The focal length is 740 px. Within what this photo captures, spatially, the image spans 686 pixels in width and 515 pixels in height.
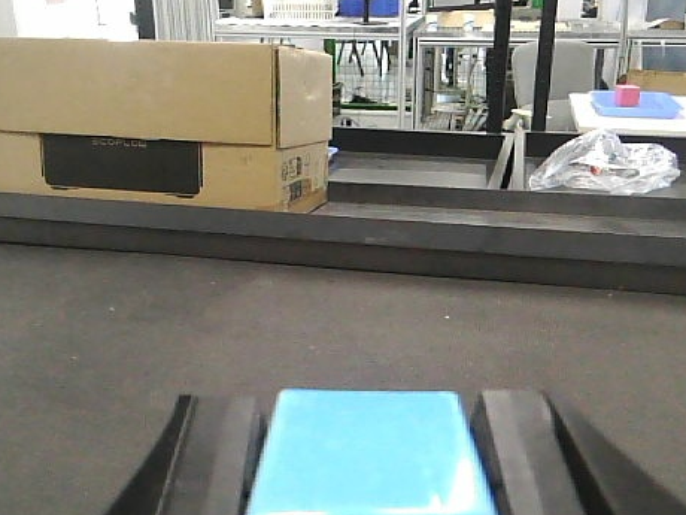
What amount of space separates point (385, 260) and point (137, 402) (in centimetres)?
38.0

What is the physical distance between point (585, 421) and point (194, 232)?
3.069 ft

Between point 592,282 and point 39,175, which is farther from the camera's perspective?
point 39,175

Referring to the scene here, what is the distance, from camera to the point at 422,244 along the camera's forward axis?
3.050 ft

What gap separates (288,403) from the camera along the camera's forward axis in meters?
0.111

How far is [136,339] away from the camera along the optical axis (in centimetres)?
81.5

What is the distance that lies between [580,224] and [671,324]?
291 millimetres

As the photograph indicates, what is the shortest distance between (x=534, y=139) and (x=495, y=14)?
0.348 m

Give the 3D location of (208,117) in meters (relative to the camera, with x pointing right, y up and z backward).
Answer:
(-0.176, 0.184, -0.970)

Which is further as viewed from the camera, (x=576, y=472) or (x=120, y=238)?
(x=120, y=238)

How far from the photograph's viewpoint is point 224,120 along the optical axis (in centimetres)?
96.6

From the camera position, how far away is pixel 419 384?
0.717m

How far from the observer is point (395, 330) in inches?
32.30

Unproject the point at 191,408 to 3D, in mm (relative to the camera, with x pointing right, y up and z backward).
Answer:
(-22, -22, -110)

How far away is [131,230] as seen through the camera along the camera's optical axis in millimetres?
1031

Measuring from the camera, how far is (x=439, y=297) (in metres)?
0.892

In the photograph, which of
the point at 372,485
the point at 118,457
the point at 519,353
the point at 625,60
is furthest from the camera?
the point at 625,60

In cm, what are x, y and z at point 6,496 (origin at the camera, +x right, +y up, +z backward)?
(-26.0, -18.5, -58.7)

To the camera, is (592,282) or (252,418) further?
(592,282)

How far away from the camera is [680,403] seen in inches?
26.65

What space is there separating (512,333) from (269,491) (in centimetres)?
74.4

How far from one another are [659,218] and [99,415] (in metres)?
0.822

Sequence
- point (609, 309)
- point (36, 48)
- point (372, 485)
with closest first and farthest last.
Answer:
point (372, 485), point (609, 309), point (36, 48)
